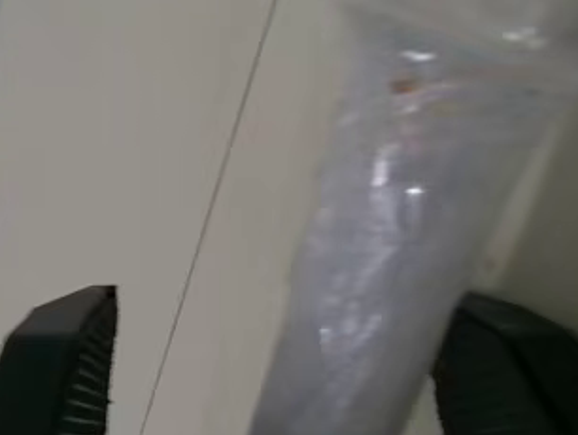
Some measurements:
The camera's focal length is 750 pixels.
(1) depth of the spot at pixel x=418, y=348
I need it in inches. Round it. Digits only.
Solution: 3
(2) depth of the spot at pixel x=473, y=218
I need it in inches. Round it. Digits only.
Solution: 3
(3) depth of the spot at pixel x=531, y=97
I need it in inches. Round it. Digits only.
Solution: 3
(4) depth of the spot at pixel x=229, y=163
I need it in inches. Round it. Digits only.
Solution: 8
